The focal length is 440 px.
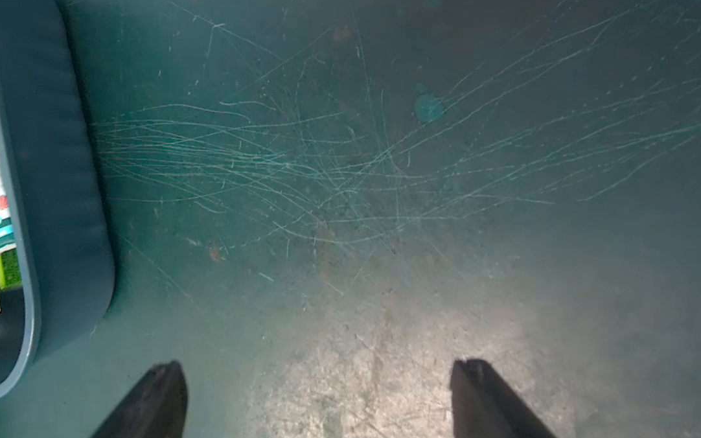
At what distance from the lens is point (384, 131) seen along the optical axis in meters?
0.209

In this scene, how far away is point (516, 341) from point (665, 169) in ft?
0.287

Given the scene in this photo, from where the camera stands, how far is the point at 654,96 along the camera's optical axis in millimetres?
177

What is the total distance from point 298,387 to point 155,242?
0.377 ft

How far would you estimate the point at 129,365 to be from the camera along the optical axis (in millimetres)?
277

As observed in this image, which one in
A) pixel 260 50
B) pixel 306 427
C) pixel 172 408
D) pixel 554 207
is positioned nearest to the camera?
pixel 172 408

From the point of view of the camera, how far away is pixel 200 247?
250mm

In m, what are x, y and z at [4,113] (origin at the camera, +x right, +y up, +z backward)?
(-0.179, 0.050, -0.204)

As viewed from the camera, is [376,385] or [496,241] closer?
[496,241]

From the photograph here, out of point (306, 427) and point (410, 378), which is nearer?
point (410, 378)

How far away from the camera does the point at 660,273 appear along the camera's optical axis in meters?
0.187

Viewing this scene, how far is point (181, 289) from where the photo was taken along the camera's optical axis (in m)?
0.258

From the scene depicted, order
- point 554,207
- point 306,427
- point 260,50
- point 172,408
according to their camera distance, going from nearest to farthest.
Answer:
point 172,408, point 554,207, point 260,50, point 306,427

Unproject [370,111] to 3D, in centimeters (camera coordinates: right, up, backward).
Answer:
(0.9, 5.0, -21.0)

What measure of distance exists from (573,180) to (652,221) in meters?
0.030

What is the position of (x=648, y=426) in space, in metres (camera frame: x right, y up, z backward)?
(0.115, -0.073, -0.197)

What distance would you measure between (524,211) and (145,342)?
0.742 feet

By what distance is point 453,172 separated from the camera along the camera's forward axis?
0.203 m

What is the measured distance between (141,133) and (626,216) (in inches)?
9.87

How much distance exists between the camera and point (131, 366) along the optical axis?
27.6 centimetres

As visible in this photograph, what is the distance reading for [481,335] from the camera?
21.1 centimetres

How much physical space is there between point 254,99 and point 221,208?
0.060 meters
